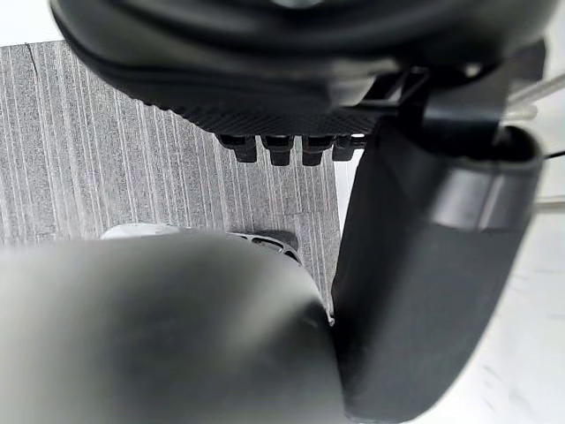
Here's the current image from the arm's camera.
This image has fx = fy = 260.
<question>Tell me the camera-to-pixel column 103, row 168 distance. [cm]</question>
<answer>58.4</answer>
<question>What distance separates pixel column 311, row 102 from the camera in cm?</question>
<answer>5.2</answer>
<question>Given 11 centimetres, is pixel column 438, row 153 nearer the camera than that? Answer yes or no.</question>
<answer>Yes.</answer>
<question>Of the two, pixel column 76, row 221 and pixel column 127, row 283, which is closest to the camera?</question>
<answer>pixel column 127, row 283</answer>
